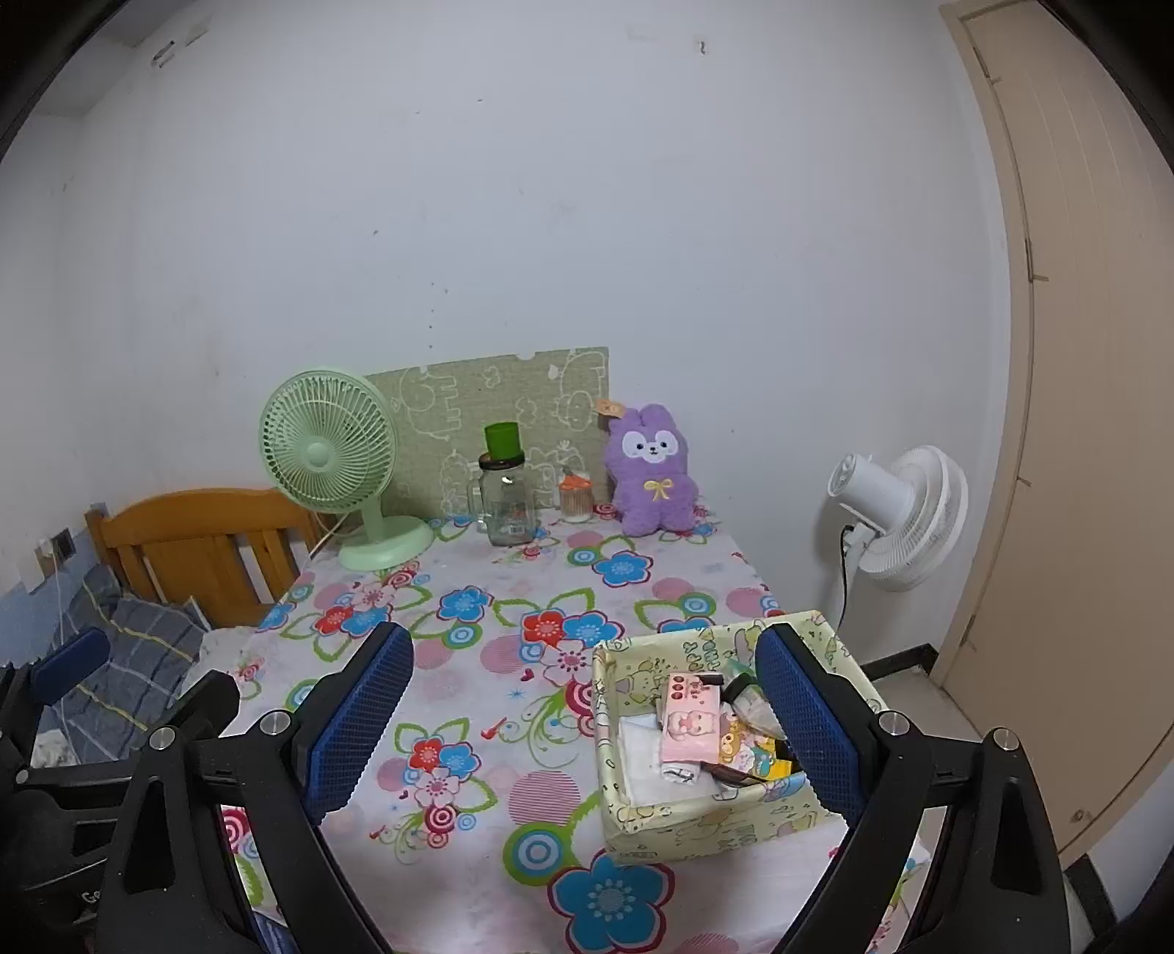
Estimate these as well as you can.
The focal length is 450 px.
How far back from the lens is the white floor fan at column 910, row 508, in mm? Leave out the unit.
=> 657
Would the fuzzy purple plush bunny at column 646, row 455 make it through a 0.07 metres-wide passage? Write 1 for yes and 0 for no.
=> 0
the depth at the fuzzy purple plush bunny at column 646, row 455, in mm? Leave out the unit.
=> 703
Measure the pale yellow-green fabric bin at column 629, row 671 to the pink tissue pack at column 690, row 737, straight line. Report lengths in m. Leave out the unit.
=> 0.083
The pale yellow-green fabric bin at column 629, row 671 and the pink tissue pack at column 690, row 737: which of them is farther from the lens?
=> pale yellow-green fabric bin
